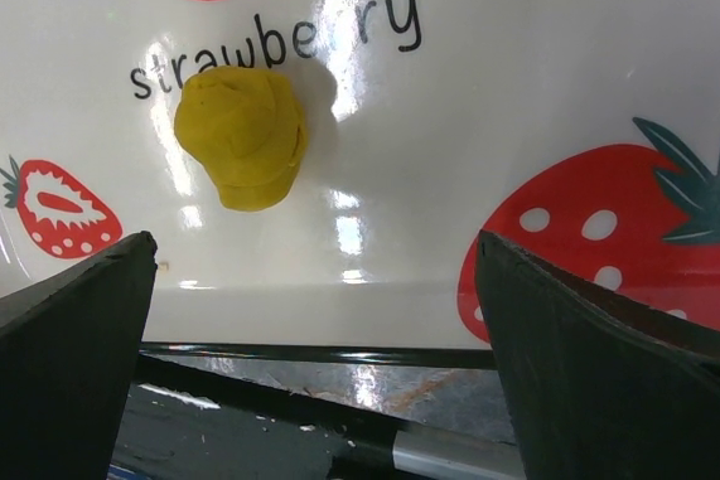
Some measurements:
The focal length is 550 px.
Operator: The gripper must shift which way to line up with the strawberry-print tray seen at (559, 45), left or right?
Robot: Right
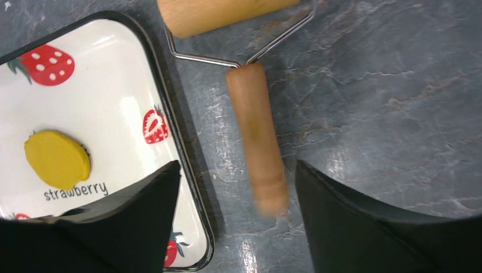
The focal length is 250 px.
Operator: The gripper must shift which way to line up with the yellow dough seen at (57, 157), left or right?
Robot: Left
